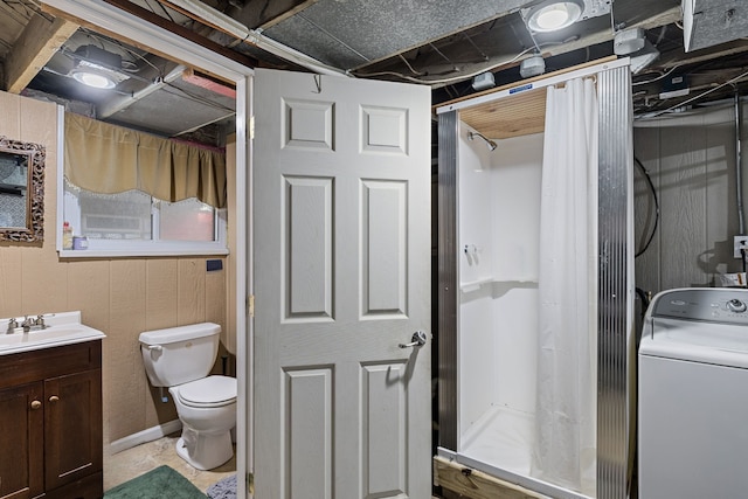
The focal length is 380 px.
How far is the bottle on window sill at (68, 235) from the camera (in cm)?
231.4
